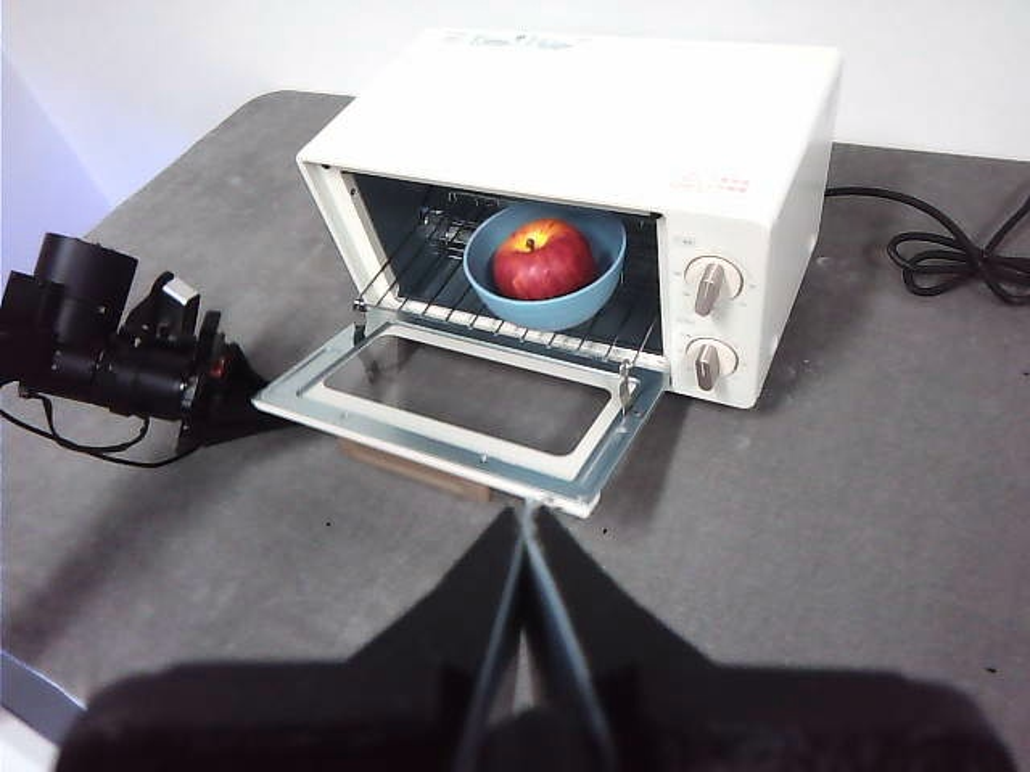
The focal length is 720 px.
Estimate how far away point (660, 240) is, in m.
0.461
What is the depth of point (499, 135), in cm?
52.1
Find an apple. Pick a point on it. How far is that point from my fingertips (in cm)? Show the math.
Where the fingertips would meet: at (527, 523), depth ≈ 13.4 cm
Apple: at (544, 259), depth ≈ 53.0 cm
Ahead = object depth - fingertip depth = 53.0 - 13.4 = 39.6 cm
Right of the fingertips ≈ 1.2 cm
Down from the fingertips ≈ -11.7 cm
Straight-line distance = sqrt(ahead^2 + right^2 + down^2) = sqrt(39.6^2 + 1.2^2 + (-11.7)^2) = 41.3 cm
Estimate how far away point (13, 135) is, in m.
1.365
